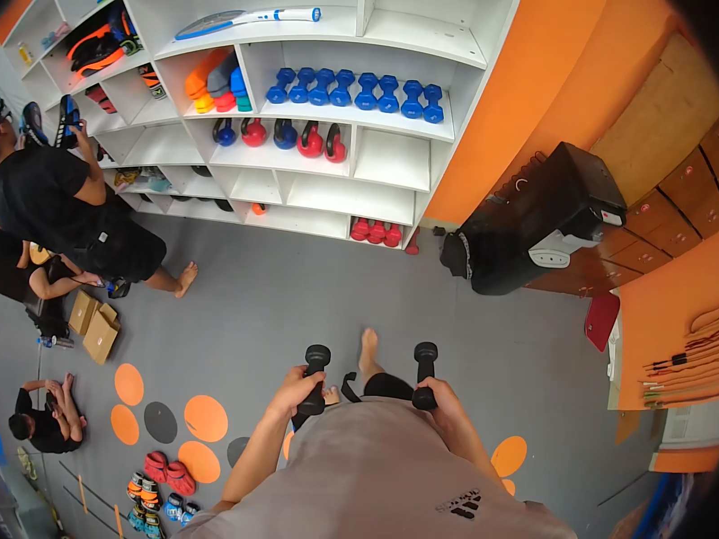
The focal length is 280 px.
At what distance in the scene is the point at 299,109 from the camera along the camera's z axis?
2.794 ft

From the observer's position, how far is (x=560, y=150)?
802mm

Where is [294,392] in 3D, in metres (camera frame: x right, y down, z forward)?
(-0.109, 0.212, 0.434)

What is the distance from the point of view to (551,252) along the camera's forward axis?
1.09m

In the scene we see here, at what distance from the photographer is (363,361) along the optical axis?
4.682 ft

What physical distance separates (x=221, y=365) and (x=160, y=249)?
2.910 ft

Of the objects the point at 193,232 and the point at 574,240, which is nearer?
the point at 574,240

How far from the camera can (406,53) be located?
783 mm

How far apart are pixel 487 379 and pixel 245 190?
2171 millimetres

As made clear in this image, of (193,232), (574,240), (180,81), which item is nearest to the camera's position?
(180,81)

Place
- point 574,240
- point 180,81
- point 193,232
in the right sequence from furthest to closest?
point 193,232 → point 574,240 → point 180,81

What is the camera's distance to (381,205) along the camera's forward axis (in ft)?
4.79

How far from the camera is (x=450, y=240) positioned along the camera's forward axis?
1.76 meters

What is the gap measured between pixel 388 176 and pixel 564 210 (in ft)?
2.50

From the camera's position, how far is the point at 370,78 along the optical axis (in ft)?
2.77

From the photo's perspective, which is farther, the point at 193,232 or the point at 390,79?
the point at 193,232

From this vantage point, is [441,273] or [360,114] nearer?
[360,114]

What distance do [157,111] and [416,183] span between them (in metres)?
1.23

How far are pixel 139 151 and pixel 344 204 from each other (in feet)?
4.39

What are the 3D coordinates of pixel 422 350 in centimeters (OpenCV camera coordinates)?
(13.8, 17.5, 57.4)

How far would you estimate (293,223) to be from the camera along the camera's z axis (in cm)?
175.2

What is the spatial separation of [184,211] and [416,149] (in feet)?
5.46

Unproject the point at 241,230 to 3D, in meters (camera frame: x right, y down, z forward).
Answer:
(-0.783, -0.263, 1.708)
